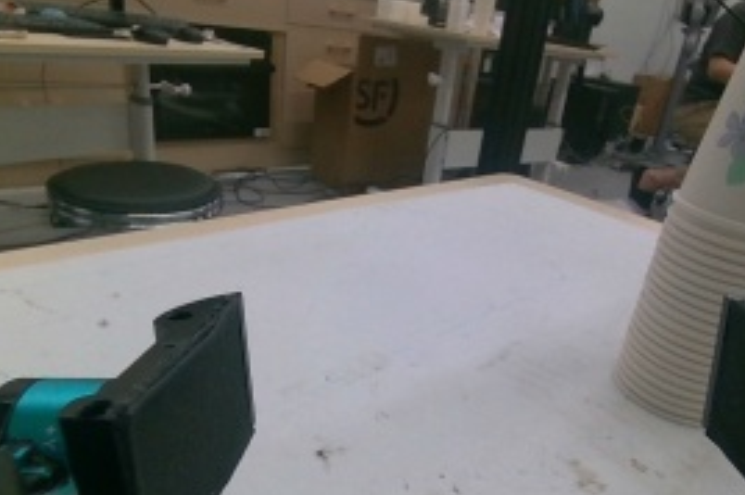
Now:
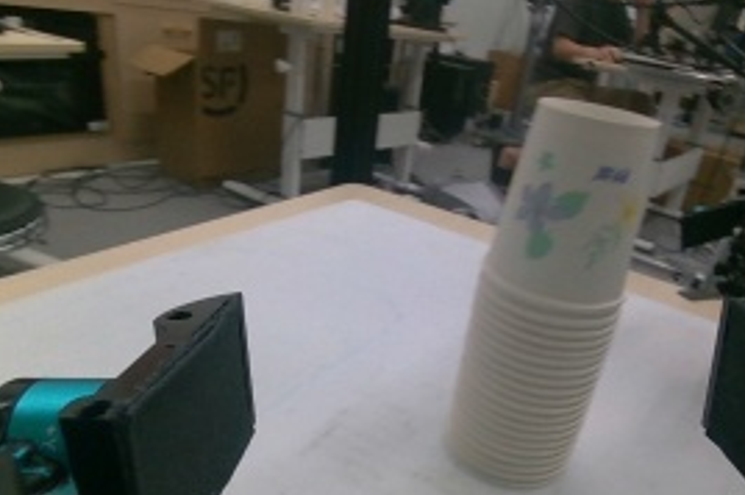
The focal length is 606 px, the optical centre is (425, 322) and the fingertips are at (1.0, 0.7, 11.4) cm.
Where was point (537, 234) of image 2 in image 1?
[741, 160]
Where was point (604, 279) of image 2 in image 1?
out of view
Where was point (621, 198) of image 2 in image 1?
out of view
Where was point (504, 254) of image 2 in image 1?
[703, 181]
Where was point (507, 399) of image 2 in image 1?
[690, 329]
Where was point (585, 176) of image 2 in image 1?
out of view
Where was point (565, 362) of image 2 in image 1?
out of view
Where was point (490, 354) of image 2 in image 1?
[676, 283]
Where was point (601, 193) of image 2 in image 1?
out of view
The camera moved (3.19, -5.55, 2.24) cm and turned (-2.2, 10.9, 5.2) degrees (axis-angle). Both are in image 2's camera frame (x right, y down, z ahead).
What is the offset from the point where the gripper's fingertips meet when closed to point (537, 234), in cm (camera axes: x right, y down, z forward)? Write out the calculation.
In image 1: (741, 160)
Lens distortion: small
Without the rotation = (741, 160) rotated by (2.2, -10.9, -5.2) degrees = (593, 126)
Parallax in y = 126 - 234 = -108 px
Pixels from centre = 126 - 322 = -196 px
Depth = (focal length × move down - pixels from centre × move ahead) / parallax = (606 × (-5.55) - (-196) × 2.24) / (-108) = (-3363.3 - (-439.04)) / (-108) = -2924.26 / (-108) = 27.1 cm
Right of the camera = (x - centre x) × depth / focal length = (537 - 425) × 27.1 / 606 = 5.0 cm
Down from the camera = (y - centre y) × depth / focal length = (234 - 322) × 27.1 / 606 = -3.9 cm
Offset = (right, down, depth) - fingertips = (5.0, -3.9, 27.1) - (1.0, 0.7, 11.4) = (4.0, -4.6, 15.7) cm
Between the fingers? no
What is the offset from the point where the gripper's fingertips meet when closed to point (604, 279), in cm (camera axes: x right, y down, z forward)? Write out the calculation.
In image 1: out of view, so can't triangulate
Estimated depth ≈ 27.0 cm
Right of the camera = (x - centre x) × depth / focal length = (604 - 425) × 27.0 / 606 = 8.0 cm
Down from the camera = (y - centre y) × depth / focal length = (279 - 322) × 27.0 / 606 = -1.9 cm
Offset = (right, down, depth) - fingertips = (8.0, -1.9, 27.0) - (1.0, 0.7, 11.4) = (7.0, -2.6, 15.6) cm
Between the fingers? no
